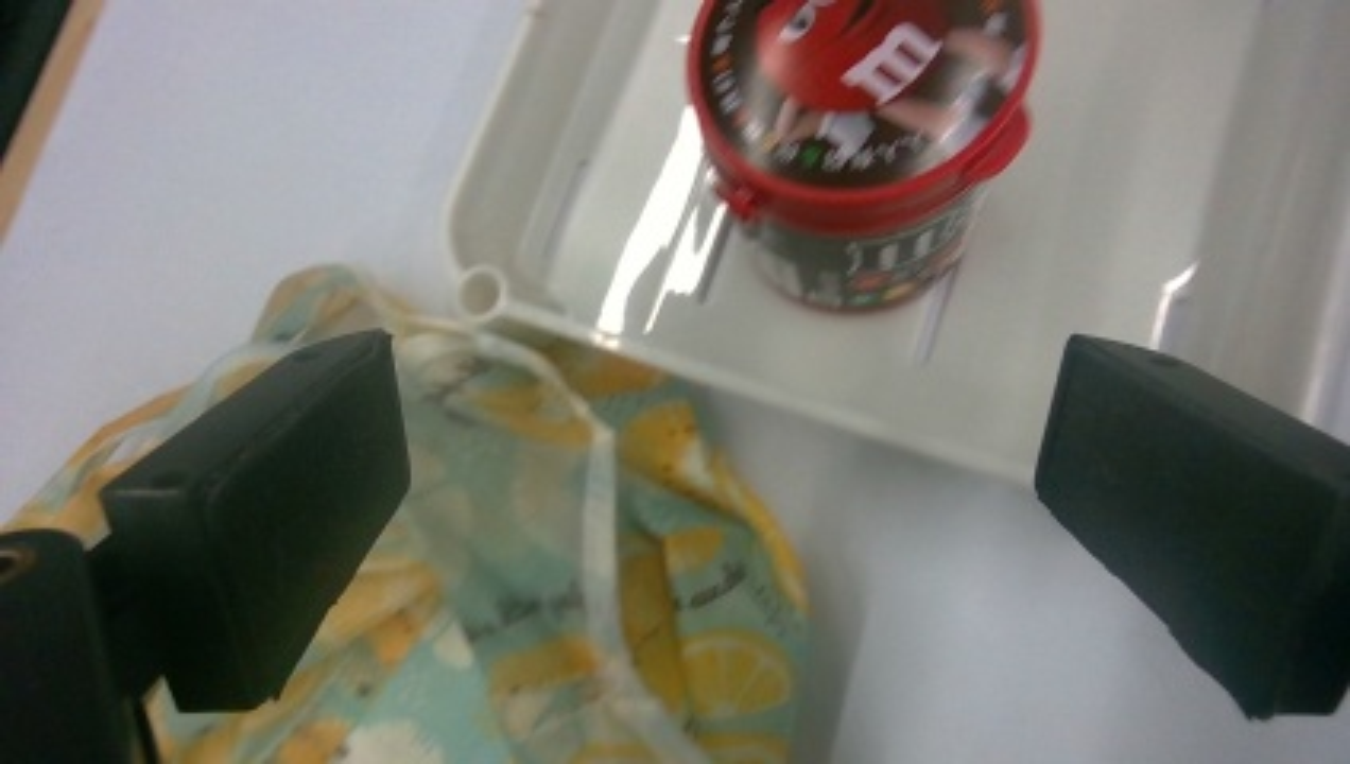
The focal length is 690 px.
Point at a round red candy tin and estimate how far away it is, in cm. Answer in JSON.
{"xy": [854, 93], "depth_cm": 12.4}
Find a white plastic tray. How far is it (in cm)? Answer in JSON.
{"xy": [1173, 173], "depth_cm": 18.1}
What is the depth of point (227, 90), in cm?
28.6
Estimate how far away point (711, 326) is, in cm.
20.8
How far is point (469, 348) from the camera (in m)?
0.190
